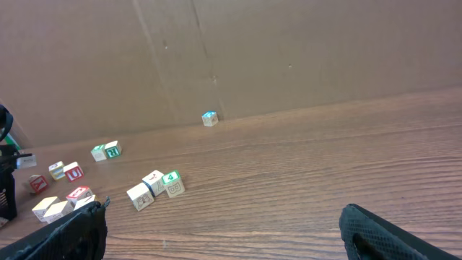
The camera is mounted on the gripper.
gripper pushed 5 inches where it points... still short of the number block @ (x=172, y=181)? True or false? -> true
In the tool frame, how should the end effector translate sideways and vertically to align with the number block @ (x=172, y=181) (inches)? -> It's 3.8 inches to the left and 6.8 inches down.
